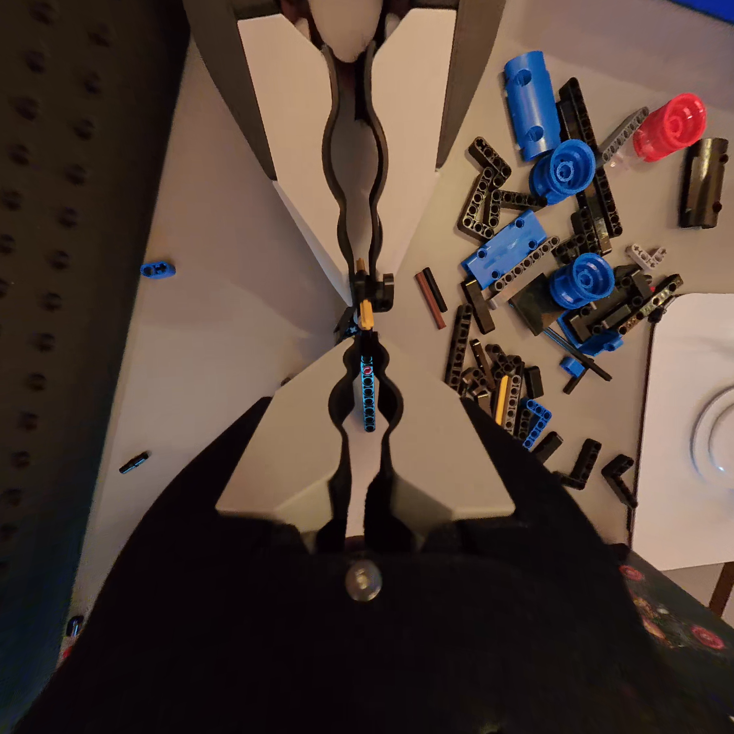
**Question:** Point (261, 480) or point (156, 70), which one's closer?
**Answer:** point (261, 480)

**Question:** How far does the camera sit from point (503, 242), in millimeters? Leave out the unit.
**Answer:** 201

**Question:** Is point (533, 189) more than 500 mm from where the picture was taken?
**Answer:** No

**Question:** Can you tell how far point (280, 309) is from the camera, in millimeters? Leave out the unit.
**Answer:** 194

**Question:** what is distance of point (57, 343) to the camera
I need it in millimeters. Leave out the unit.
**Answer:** 161

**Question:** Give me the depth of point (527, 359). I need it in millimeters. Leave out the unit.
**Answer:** 222

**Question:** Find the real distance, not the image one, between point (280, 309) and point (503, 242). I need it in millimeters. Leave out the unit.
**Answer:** 151

